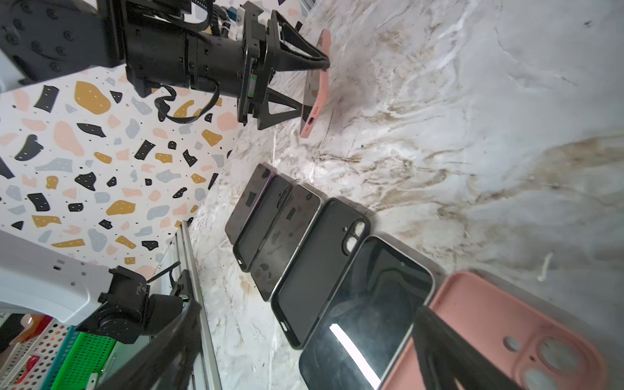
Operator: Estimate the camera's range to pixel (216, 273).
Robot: 16.2 inches
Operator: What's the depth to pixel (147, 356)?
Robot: 2.6 inches
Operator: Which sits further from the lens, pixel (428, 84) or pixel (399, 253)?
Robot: pixel (428, 84)
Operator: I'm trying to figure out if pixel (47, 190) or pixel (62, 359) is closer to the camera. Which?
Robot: pixel (47, 190)
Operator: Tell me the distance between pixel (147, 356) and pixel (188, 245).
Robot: 22.2 inches
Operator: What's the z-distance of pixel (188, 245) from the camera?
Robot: 22.1 inches
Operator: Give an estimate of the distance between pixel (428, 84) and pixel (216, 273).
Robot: 17.1 inches
